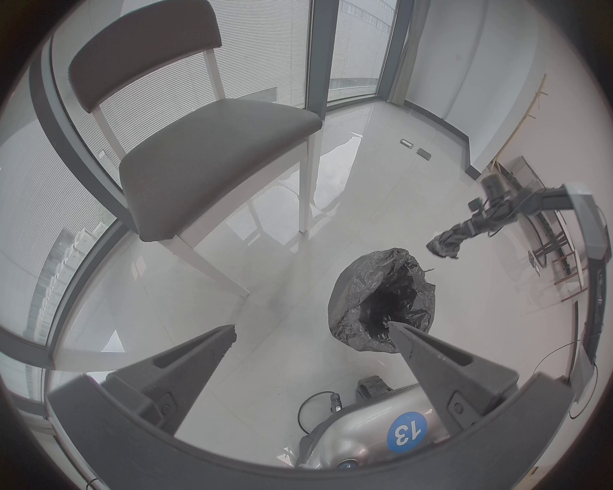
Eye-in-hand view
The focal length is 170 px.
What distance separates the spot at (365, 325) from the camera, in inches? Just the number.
12.2
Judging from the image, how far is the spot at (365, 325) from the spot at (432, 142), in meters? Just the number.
1.894
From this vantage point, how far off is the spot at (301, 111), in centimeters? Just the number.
28.4
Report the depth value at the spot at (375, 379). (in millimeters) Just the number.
372
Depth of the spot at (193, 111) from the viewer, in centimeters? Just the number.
30.6
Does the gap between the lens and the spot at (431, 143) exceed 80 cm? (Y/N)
Y
